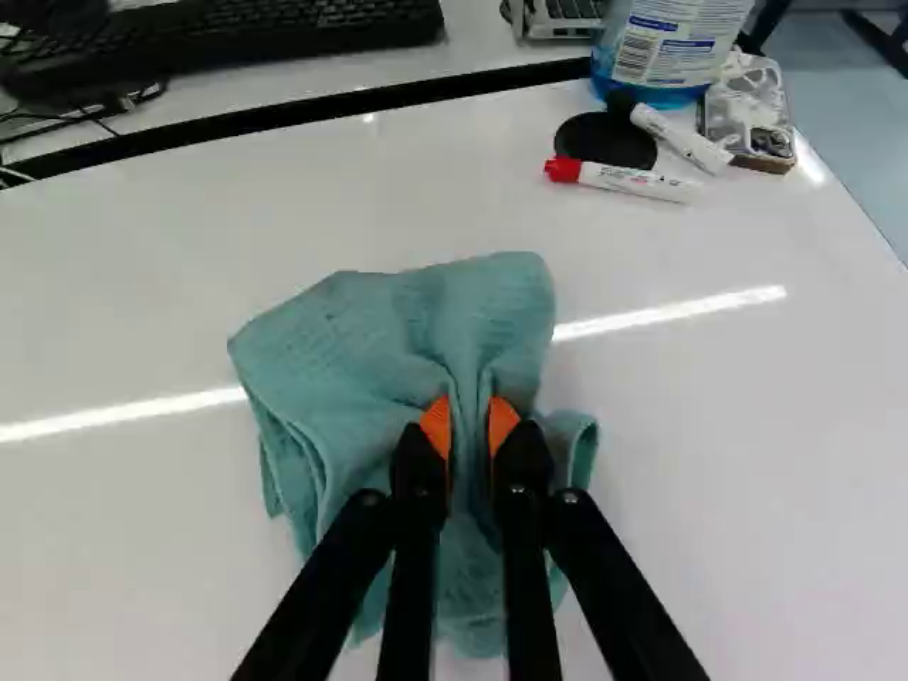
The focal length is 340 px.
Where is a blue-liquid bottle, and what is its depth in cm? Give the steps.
Position in the image: (667, 48)
Endpoints: (592, 54), (727, 54)
Apparent size = 727 - 592 = 135 px
True size ≈ 11.0 cm
Depth = focal length · true size / apparent size = 340 · 11.0 / 135 = 27.7 cm
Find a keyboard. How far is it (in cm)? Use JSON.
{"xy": [229, 40], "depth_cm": 32.0}
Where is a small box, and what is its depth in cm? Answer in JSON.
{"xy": [752, 119], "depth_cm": 29.5}
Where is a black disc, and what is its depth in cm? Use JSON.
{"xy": [606, 139], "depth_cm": 29.8}
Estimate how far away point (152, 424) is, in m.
0.213
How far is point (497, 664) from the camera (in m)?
0.163
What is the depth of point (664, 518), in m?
0.190
